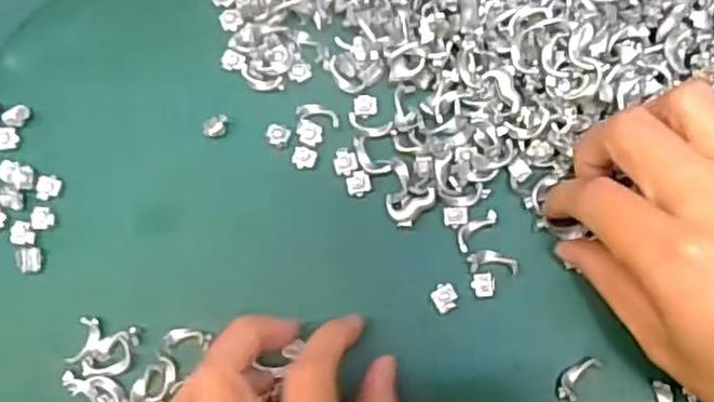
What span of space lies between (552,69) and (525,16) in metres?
0.023

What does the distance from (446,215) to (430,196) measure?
1.0 centimetres

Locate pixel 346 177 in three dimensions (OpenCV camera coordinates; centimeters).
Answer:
(-0.4, -0.9, 29.1)

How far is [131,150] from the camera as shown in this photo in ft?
1.001

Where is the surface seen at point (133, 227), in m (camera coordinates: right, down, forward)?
(-0.090, 0.011, 0.298)

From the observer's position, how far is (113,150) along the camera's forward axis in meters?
0.306

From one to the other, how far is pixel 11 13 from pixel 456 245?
20.9 centimetres

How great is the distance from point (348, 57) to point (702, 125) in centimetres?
13.9

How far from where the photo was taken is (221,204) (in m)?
0.297

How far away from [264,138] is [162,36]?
0.210ft

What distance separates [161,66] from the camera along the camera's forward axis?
0.312m

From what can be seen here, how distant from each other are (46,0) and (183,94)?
0.072 m

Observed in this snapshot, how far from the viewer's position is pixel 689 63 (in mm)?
285

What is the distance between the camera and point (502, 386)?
0.271m

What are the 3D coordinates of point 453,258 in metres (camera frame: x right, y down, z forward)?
(0.038, 0.023, 0.281)

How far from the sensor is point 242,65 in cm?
30.2

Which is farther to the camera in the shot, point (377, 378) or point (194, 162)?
point (194, 162)

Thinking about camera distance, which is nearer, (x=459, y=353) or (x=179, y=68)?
(x=459, y=353)

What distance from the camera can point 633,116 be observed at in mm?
230

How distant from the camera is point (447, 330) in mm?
277

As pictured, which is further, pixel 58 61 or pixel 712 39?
pixel 58 61
